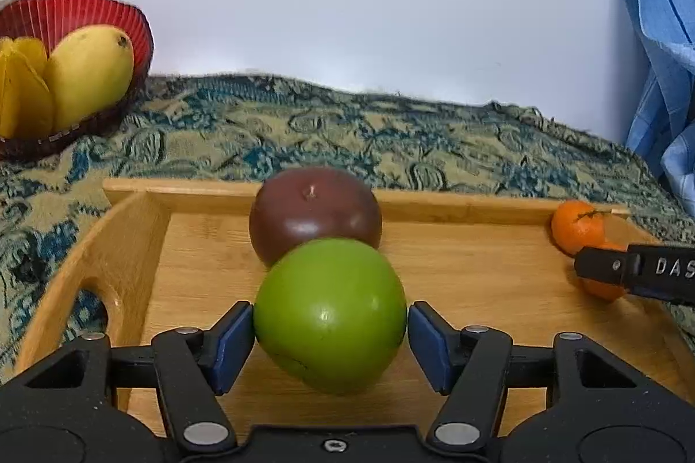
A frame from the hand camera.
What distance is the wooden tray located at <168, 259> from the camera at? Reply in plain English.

In this image, the depth of the wooden tray located at <168, 259> is roughly 21.0 cm.

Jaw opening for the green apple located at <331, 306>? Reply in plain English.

The real-world width of the green apple located at <331, 306> is close to 5.0 cm.

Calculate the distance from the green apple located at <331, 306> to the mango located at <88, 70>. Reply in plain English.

Going straight from the green apple located at <331, 306> to the mango located at <88, 70> covers 28.5 cm.

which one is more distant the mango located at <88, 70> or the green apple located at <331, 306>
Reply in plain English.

As for the mango located at <88, 70> and the green apple located at <331, 306>, the farther away is the mango.

